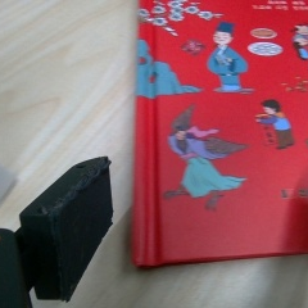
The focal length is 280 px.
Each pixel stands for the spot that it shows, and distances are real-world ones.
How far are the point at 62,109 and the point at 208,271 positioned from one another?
0.318ft

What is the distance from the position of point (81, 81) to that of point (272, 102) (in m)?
0.094

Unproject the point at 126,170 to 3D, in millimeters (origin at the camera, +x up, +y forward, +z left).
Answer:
(-7, 120, 11)

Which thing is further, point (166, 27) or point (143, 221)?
point (166, 27)

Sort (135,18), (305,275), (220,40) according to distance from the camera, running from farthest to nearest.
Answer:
(135,18) → (220,40) → (305,275)

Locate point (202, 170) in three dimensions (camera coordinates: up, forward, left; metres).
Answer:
(-0.006, 0.107, -0.019)

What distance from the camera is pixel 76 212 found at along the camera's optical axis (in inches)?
2.73

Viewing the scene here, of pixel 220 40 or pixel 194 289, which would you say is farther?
pixel 220 40

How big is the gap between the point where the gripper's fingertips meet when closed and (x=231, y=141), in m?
0.014

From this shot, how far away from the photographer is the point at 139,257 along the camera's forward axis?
94 mm

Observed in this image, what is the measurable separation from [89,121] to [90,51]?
46mm

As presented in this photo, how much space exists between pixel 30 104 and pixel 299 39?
0.141 meters

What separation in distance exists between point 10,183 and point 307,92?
134mm

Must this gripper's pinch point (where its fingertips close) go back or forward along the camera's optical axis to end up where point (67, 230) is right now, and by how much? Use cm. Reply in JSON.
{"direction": "back", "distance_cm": 4.6}

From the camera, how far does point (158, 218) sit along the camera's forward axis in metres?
0.100

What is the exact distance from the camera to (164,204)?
10.2 cm

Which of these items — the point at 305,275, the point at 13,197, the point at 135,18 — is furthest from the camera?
the point at 135,18

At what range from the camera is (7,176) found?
0.382ft

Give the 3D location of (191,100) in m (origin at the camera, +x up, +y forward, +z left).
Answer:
(0.024, 0.123, -0.017)

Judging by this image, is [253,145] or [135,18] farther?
[135,18]

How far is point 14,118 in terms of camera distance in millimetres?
137

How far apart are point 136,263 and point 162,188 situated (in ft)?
0.091

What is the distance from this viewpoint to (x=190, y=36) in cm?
14.3

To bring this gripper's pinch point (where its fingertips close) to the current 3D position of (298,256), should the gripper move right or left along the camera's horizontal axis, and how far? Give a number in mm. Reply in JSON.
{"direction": "right", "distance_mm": 28}

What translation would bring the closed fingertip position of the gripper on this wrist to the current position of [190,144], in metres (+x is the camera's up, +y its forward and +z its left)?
(0.011, 0.002, 0.011)

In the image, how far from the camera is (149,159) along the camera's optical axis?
0.111m

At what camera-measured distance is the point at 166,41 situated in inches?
5.57
